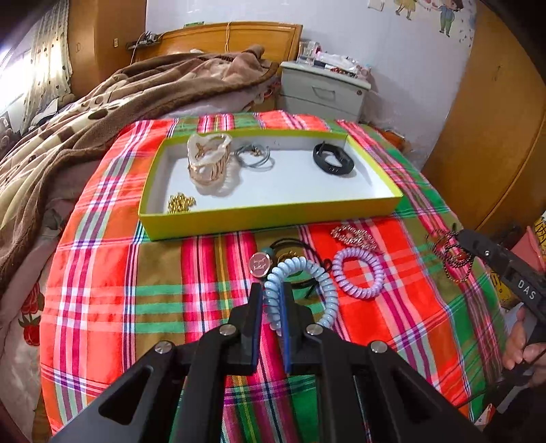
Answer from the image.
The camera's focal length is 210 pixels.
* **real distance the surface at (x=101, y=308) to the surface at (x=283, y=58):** 137.0 centimetres.
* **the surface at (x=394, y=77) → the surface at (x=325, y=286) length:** 142.6 centimetres.
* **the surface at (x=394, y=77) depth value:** 84.3 centimetres.
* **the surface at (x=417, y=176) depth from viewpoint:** 31.7 centimetres.
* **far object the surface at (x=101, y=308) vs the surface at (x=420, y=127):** The surface at (x=420, y=127).
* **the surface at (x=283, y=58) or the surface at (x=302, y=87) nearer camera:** The surface at (x=302, y=87).
